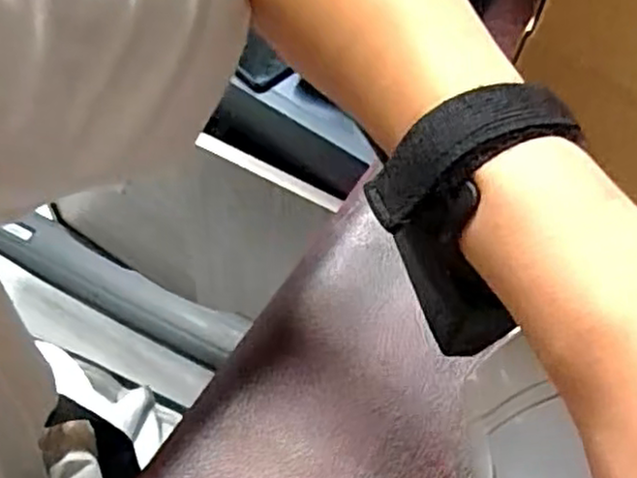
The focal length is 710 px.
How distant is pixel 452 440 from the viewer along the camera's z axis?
1.287 feet

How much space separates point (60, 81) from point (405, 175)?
13.3 cm

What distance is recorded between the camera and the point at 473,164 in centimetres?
22.2

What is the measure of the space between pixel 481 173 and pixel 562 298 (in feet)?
0.150

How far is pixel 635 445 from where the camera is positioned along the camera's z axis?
0.188 meters

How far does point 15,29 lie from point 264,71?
1.475 ft

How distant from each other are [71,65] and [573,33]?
0.240m

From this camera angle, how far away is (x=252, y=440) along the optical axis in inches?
15.44

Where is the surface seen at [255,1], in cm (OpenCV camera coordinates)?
(-2.4, -8.7, 28.0)

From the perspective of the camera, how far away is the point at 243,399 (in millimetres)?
405

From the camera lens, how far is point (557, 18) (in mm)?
368

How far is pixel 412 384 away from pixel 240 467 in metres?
0.112

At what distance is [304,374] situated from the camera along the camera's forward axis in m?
0.417

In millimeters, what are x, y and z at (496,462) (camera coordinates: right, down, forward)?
(74, 93, 285)

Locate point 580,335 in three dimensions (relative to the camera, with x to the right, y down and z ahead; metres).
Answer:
(0.074, 0.028, 0.199)

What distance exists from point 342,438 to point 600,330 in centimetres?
22.9

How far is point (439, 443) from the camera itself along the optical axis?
0.392m

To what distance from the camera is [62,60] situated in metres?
0.263
